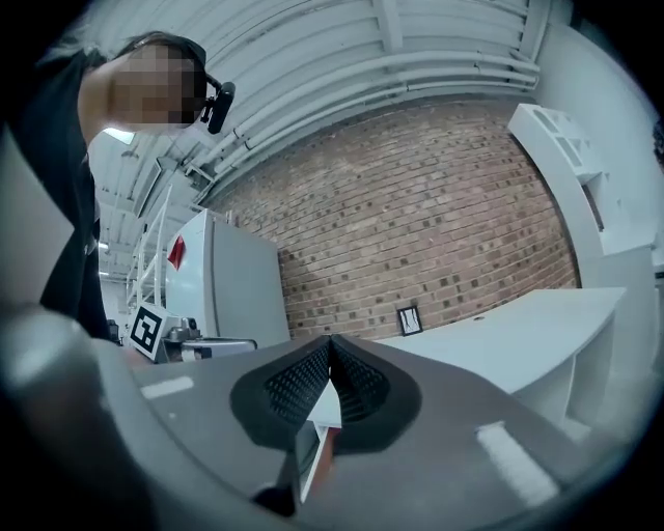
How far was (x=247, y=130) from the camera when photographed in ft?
3.422

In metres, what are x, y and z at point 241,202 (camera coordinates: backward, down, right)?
(-1.453, -0.611, -0.942)

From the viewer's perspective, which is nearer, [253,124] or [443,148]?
[443,148]

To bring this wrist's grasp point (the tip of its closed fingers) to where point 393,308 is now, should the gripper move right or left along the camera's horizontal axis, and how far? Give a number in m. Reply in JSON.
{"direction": "right", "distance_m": 0.360}

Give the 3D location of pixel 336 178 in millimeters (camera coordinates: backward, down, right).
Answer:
(-1093, -615, 37)

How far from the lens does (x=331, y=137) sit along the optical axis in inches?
46.79

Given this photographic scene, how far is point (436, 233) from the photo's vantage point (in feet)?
2.674

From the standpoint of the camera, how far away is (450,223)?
791 mm

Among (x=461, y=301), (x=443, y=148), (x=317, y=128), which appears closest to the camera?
(x=461, y=301)

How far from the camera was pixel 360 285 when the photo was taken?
92.5 centimetres

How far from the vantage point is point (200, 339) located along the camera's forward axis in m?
0.195

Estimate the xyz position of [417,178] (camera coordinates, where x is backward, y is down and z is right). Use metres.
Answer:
(-0.892, -0.543, 0.566)

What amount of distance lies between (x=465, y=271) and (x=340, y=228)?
2.624 feet

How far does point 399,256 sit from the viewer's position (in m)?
0.871

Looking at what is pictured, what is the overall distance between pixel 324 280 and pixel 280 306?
332 millimetres

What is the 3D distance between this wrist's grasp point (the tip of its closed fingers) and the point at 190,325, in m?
0.244

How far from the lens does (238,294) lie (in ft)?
2.228

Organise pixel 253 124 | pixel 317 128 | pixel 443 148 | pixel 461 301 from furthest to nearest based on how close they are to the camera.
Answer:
pixel 317 128 > pixel 253 124 > pixel 443 148 > pixel 461 301

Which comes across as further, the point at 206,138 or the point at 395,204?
the point at 206,138

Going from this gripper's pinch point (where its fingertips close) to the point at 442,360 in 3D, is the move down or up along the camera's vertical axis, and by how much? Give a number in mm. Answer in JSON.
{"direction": "down", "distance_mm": 288}

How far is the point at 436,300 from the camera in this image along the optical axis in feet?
2.508

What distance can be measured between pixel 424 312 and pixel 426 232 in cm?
45.9

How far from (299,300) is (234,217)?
1.117 m

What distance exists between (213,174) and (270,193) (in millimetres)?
944

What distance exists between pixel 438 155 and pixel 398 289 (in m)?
0.987

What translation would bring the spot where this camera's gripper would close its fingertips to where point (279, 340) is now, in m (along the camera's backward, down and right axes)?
(-0.752, 0.424, -0.305)

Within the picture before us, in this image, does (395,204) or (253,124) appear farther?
(253,124)
